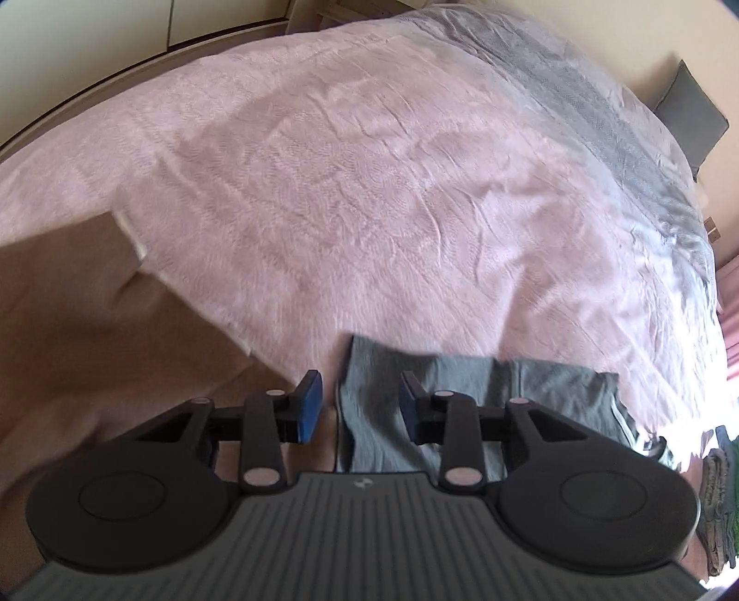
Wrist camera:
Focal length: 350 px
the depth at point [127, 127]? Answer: 21.2 cm
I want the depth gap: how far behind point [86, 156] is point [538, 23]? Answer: 60.3 cm
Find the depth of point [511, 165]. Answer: 41.0 cm
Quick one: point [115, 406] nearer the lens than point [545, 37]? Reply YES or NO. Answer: YES
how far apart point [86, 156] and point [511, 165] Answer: 47.6 cm
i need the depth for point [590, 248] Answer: 40.1 cm
